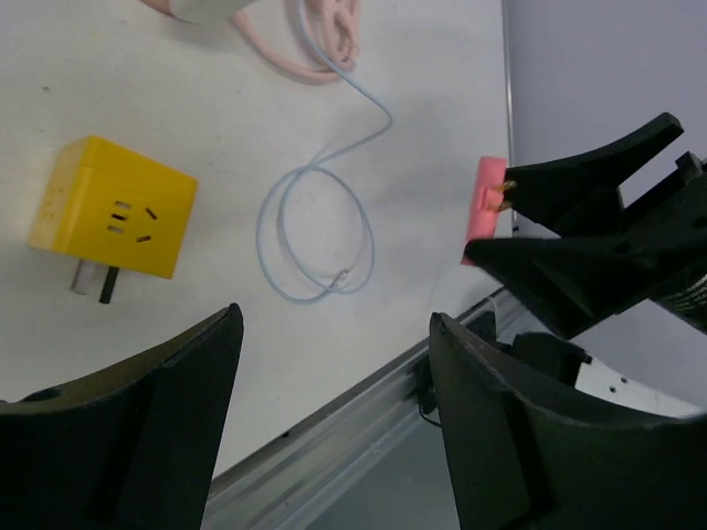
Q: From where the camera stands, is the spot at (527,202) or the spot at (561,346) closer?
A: That's the spot at (527,202).
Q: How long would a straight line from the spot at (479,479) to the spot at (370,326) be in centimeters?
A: roughly 36.3cm
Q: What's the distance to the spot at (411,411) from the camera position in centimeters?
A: About 51.7cm.
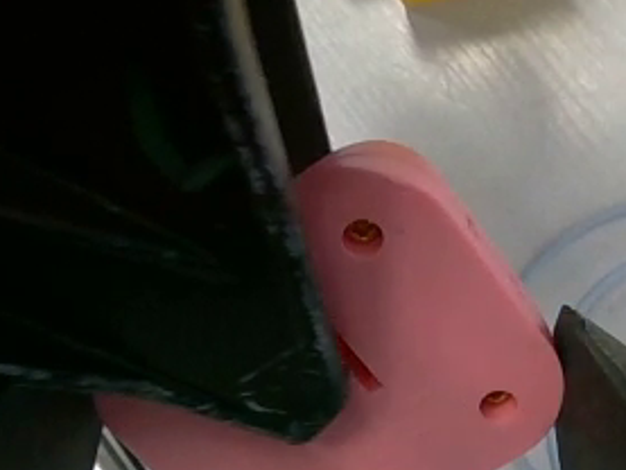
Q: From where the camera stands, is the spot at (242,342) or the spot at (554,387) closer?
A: That's the spot at (242,342).
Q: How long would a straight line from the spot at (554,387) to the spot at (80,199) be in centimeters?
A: roughly 7.8cm
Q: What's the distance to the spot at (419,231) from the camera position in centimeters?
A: About 12.6cm.
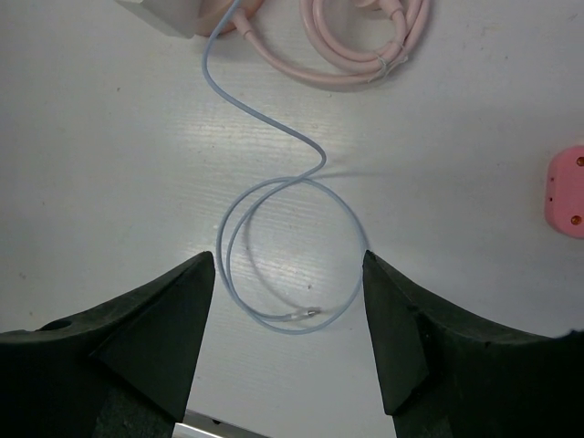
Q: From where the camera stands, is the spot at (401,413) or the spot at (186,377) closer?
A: That's the spot at (401,413).
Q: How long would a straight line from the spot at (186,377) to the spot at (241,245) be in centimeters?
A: roughly 18.6cm
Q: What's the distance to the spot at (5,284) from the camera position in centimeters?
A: About 38.0cm.
